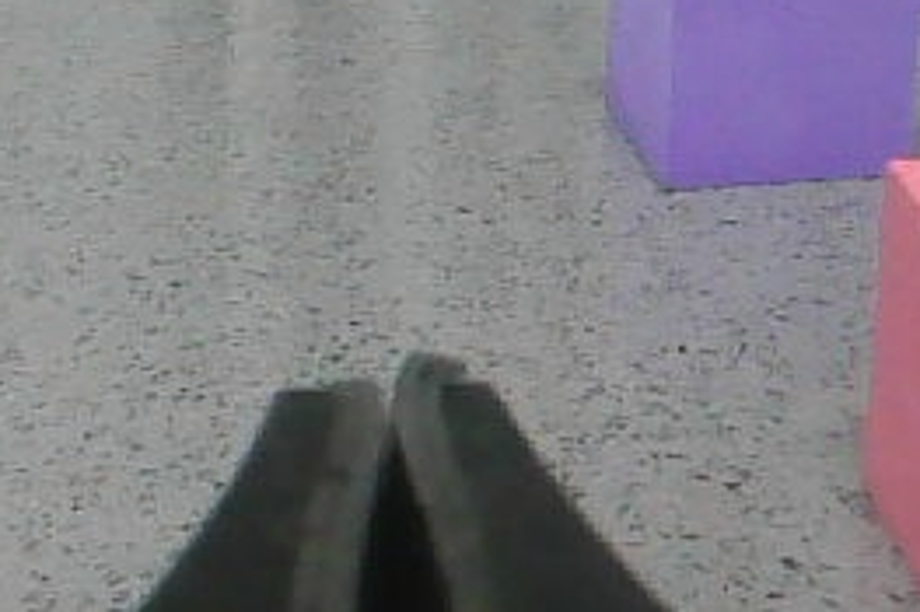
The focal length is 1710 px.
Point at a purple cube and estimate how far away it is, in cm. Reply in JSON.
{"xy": [764, 1], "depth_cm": 39.8}
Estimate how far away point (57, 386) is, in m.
0.329
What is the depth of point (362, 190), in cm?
41.7
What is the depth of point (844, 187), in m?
0.412
